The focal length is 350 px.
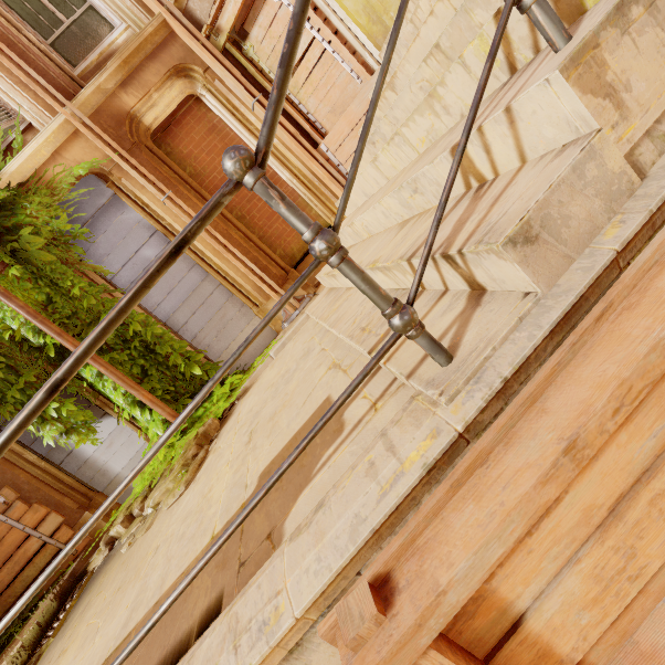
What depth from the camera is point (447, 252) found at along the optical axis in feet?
4.60

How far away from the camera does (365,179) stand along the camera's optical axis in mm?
3736

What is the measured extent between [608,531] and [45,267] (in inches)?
275

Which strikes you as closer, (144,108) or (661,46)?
(661,46)

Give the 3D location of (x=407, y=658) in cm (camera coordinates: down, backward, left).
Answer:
(77, -83, -17)

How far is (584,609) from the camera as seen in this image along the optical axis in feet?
3.61

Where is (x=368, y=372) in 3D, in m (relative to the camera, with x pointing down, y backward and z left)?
(0.14, -1.21, -0.12)

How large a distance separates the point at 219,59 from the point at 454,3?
15.0ft

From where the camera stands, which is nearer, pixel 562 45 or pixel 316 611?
pixel 316 611

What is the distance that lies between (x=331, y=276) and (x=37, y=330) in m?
4.63

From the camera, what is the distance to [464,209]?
64.3 inches

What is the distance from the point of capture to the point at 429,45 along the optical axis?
3076 millimetres

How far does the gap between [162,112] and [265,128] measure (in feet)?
20.9

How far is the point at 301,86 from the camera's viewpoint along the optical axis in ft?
19.6

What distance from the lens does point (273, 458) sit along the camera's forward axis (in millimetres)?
2407

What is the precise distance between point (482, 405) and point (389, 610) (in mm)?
599

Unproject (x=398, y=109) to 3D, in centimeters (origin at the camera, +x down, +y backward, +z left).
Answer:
(-202, -325, -59)

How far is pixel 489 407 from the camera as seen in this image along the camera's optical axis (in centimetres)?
111

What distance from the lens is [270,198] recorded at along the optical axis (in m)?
1.08

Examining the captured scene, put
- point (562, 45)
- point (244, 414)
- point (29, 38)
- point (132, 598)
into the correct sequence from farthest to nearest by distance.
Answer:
point (29, 38) → point (244, 414) → point (132, 598) → point (562, 45)

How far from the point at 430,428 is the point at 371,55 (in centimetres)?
636

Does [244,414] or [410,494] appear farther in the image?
[244,414]

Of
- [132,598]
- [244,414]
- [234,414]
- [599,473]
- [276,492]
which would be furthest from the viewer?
[234,414]
